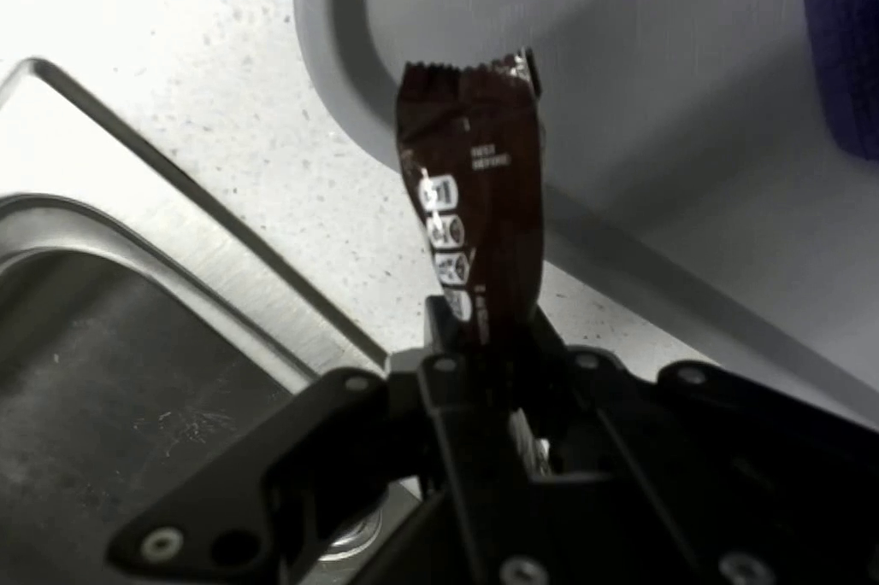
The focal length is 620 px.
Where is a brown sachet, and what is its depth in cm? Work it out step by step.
Location: (477, 201)
Edge pixels: (463, 67), (482, 343)
Span in the image = √((482 - 463)² + (343 - 67)²) = 277 px
Physical span ≈ 5.9 cm
Depth = focal length · physical span / span in the image = 620 · 5.9 / 277 = 13.2 cm
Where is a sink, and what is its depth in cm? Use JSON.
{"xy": [191, 236], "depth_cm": 24.2}
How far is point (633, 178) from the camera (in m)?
0.218
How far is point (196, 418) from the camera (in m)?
0.465
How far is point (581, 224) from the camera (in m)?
0.221
